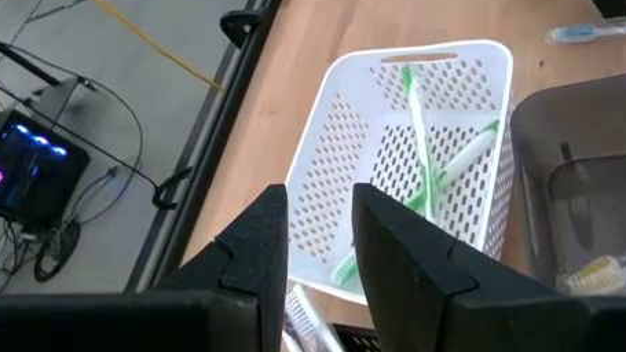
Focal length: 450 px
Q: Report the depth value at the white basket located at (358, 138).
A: about 40.9 cm
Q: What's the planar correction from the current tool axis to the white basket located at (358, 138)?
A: 6.5 cm to the right, 9.9 cm down
